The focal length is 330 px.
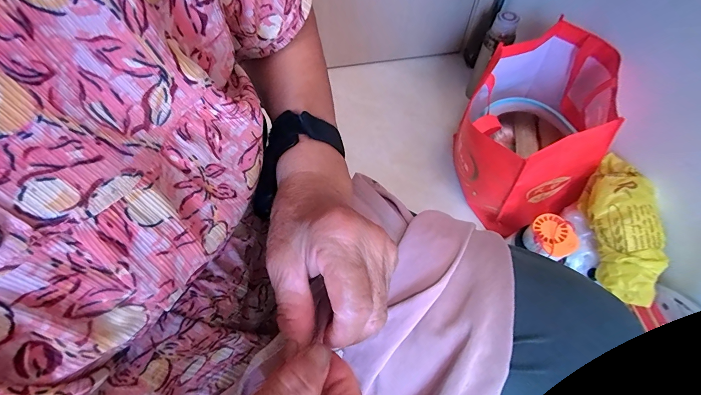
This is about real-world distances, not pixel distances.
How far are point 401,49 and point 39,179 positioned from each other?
1.041 meters

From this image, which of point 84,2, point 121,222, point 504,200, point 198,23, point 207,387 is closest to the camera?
point 84,2

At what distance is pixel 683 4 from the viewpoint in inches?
20.97

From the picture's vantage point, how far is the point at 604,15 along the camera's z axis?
2.335 feet

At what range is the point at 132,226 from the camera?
13.9 cm

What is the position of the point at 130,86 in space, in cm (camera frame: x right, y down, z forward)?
(-8.8, -4.4, 13.2)

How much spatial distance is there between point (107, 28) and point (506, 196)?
58.1 centimetres

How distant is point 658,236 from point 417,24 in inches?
30.42

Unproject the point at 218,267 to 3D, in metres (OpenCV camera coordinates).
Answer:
(-0.088, 0.047, 0.221)

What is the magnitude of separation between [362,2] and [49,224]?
0.946m

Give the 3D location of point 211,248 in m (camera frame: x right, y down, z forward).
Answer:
(-0.072, 0.026, 0.173)

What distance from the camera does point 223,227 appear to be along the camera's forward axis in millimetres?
180

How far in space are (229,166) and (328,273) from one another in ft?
0.263

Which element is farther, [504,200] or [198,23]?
[504,200]

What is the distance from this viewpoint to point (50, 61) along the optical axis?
0.115 m

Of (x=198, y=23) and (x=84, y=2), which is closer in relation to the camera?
(x=84, y=2)

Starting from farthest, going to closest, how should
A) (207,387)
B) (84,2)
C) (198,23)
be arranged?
(207,387) → (198,23) → (84,2)

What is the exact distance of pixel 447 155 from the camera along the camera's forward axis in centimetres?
86.4

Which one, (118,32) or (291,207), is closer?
(118,32)

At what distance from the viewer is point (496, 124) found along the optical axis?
53.6 cm

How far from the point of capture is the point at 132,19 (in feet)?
0.410

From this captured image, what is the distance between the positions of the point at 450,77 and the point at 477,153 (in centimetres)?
55.6

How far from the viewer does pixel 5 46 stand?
0.344 feet
